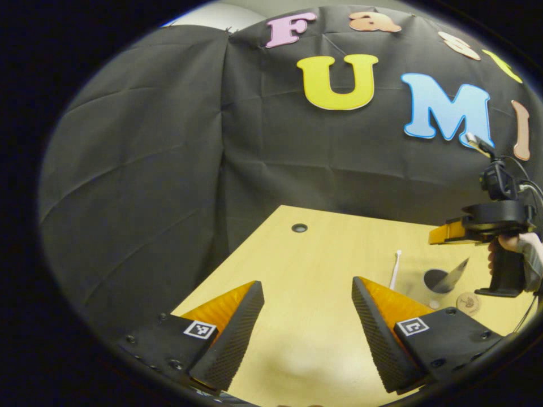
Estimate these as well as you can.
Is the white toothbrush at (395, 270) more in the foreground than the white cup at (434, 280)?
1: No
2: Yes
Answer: 1: No
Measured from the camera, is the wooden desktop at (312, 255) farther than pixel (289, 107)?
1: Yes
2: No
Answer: 2: No
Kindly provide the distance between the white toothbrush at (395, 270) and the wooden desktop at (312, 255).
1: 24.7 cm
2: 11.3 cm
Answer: 1: 24.7 cm
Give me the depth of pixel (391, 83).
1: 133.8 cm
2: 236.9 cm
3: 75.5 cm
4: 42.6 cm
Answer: 4: 42.6 cm
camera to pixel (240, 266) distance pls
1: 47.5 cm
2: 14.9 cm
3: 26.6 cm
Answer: 1: 47.5 cm
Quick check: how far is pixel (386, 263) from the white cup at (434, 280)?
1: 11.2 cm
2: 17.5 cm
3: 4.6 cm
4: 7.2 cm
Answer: 2: 17.5 cm
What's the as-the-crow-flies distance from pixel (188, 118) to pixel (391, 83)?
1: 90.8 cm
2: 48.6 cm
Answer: 1: 90.8 cm
